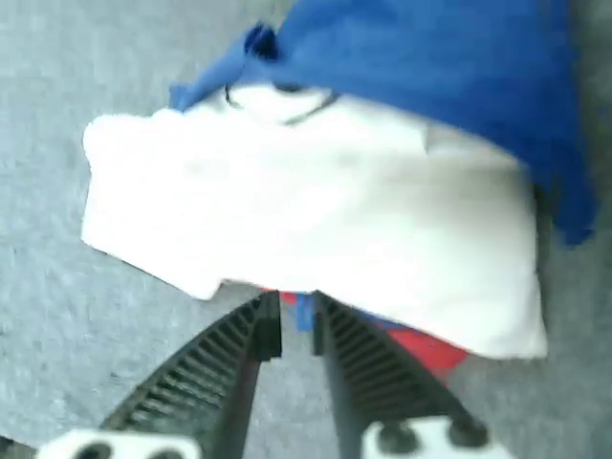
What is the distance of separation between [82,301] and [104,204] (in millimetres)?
80

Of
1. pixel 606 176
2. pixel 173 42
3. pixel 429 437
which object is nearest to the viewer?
pixel 429 437

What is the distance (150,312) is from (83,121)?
146mm

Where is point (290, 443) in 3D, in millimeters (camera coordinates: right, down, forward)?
(-9, 133, 272)

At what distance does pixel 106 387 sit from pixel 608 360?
1.032 feet

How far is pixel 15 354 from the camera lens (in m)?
0.337

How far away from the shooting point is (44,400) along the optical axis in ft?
1.082

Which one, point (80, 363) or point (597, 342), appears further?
point (80, 363)

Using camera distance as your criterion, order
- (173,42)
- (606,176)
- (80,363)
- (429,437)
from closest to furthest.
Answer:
(429,437) → (606,176) → (173,42) → (80,363)

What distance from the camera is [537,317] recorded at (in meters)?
0.207

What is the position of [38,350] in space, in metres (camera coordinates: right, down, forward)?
(-0.203, 0.091, 0.330)

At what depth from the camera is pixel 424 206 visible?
206mm

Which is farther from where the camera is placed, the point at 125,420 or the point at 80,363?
the point at 80,363

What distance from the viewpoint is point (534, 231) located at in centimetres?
20.2

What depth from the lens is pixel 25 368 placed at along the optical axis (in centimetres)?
33.5

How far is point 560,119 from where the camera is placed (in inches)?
7.57

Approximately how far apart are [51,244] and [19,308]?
6.0cm

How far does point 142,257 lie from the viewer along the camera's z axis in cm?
29.0

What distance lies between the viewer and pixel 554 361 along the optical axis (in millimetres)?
225

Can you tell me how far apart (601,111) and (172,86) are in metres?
0.251

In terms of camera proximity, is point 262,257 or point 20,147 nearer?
point 262,257

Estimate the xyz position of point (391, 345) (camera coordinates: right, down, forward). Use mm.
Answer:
(21, 28, 105)

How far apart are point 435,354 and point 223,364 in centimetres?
15.6
